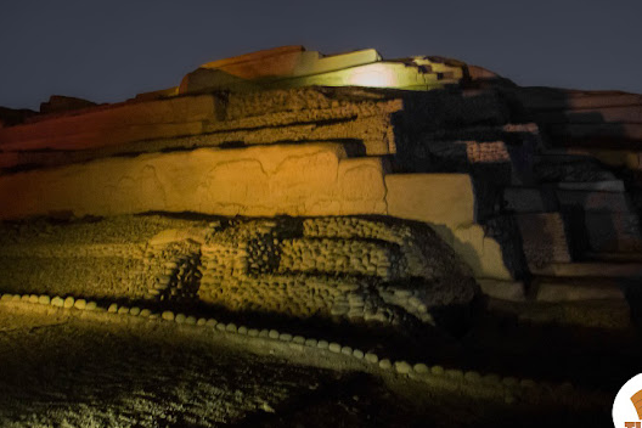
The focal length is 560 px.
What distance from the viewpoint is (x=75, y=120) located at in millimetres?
13911

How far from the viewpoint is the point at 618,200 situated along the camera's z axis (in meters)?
9.88

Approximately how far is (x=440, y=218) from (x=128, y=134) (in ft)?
26.8

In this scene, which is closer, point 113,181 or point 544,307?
point 544,307

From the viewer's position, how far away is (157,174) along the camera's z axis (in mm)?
10574

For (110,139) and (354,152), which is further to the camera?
(110,139)

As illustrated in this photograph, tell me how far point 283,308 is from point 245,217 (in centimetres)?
262

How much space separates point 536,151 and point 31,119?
1364cm

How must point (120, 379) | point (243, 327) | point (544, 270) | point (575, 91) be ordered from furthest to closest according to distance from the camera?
point (575, 91)
point (544, 270)
point (243, 327)
point (120, 379)

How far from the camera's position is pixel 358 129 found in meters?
9.53

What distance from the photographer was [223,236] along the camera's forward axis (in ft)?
27.8

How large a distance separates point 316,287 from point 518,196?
400 centimetres

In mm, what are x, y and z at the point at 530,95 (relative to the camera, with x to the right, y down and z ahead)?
(5735, -3241, 15023)

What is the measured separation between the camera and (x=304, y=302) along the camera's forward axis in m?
7.17

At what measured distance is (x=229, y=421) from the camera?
4.62 meters

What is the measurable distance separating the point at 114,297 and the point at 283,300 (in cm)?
271

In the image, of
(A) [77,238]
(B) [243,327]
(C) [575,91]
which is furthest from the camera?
(C) [575,91]

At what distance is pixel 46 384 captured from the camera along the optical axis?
551cm

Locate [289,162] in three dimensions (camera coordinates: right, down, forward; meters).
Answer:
(-0.50, -0.85, 9.14)

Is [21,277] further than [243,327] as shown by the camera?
Yes

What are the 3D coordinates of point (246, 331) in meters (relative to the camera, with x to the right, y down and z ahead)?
(-0.86, 1.35, 6.53)

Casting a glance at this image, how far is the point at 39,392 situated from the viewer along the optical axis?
209 inches

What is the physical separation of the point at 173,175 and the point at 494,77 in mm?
10120
